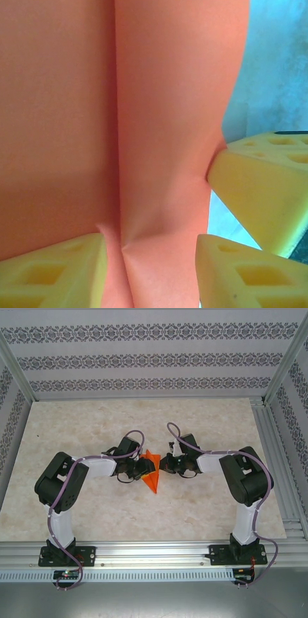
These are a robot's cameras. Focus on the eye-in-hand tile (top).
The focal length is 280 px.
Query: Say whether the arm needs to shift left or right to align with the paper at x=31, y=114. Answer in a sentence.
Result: Measured against the claw, the paper at x=31, y=114 lies left.
